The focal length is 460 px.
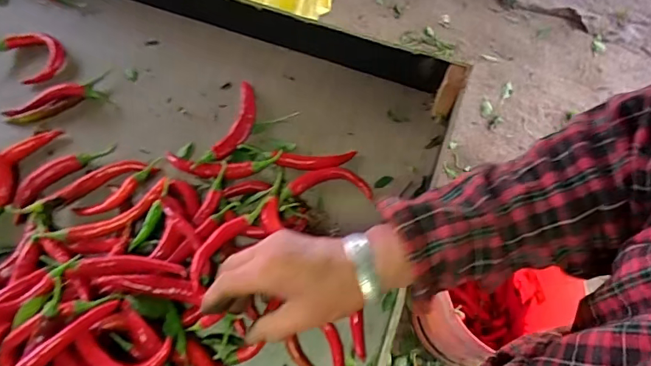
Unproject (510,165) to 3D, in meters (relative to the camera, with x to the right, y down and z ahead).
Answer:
(0.139, -0.013, 0.346)

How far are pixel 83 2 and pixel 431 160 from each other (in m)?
0.547

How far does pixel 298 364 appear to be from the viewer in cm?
46.0

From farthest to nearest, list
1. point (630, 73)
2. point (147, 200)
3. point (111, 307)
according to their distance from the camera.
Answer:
point (630, 73) > point (147, 200) > point (111, 307)

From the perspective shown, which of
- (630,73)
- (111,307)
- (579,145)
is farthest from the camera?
(630,73)

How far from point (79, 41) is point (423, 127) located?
49.0 cm

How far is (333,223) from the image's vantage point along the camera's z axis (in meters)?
0.525

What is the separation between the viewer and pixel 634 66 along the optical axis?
1.722 metres

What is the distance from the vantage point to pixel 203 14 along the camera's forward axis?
0.646m

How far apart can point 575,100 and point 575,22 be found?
40.4cm

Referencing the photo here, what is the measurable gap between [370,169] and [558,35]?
5.050 feet

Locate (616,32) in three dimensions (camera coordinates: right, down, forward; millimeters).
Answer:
(1133, -587, 1789)

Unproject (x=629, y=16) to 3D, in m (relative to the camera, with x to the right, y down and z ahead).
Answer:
(1.213, -0.664, 1.831)

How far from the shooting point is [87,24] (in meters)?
0.653

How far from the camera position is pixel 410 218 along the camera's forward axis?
1.054 ft

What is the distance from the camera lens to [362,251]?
0.336m

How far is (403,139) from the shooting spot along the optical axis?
1.915 feet

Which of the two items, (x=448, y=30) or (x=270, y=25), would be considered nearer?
(x=270, y=25)

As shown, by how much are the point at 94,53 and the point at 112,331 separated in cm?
39.2

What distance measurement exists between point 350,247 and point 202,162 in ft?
0.899

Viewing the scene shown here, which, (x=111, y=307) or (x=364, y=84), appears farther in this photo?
(x=364, y=84)

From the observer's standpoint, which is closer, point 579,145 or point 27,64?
point 579,145

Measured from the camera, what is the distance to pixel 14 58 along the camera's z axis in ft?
2.017
